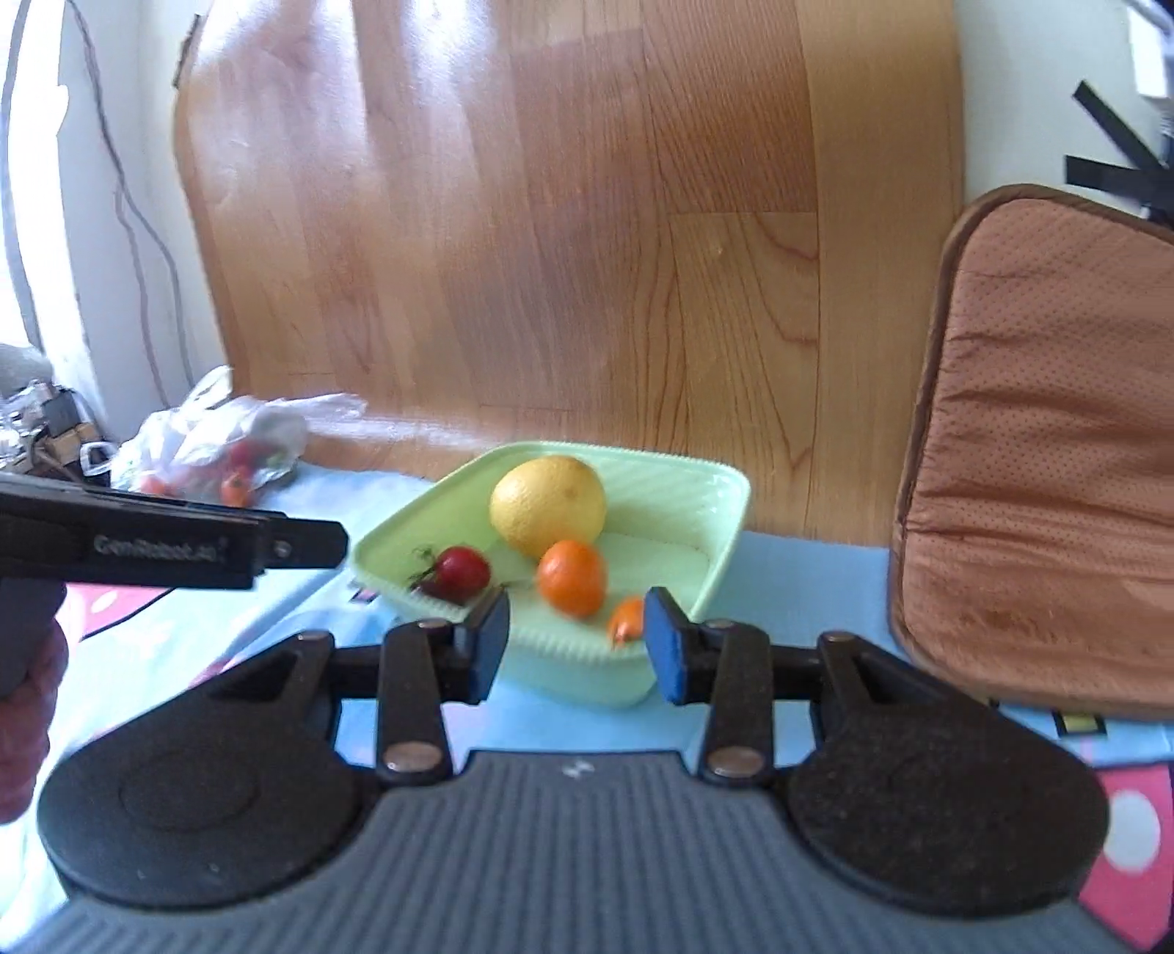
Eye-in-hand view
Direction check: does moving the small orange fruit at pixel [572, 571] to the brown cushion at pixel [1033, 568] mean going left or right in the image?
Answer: Right
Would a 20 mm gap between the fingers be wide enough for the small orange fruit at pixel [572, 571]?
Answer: No
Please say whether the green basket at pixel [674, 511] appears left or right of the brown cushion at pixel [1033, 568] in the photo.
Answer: Left
